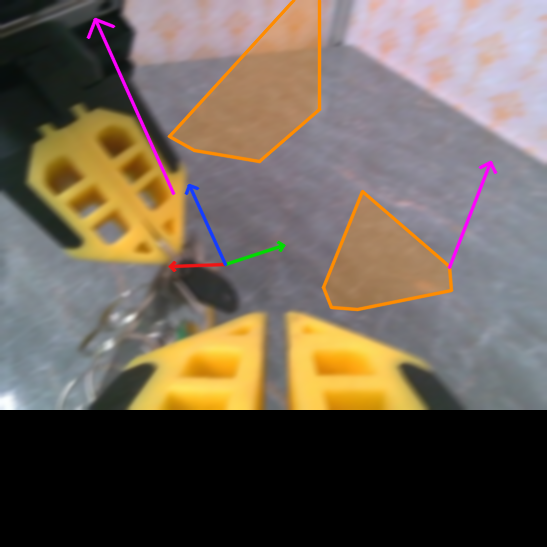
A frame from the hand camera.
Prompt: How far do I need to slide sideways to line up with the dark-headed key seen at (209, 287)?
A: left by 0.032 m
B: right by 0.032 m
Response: A

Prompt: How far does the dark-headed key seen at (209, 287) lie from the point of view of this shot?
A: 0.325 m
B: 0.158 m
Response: B

